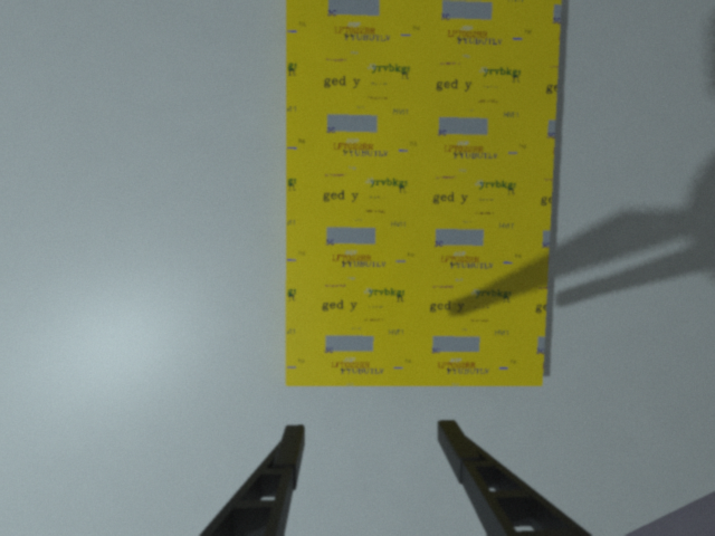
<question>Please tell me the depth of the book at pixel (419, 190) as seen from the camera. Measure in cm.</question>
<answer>Around 22.8 cm</answer>
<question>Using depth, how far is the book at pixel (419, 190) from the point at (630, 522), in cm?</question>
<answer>Around 28.4 cm</answer>
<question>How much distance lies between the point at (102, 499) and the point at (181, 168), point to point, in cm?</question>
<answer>Around 23.3 cm</answer>
